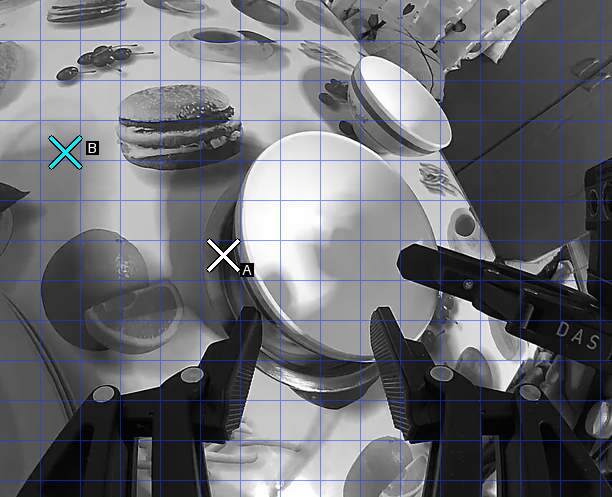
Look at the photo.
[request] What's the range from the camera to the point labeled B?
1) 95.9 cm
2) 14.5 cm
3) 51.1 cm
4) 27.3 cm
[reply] 2
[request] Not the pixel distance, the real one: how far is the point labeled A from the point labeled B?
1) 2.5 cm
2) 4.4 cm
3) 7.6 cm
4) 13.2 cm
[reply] 4
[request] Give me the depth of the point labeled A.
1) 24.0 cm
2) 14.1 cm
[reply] 2
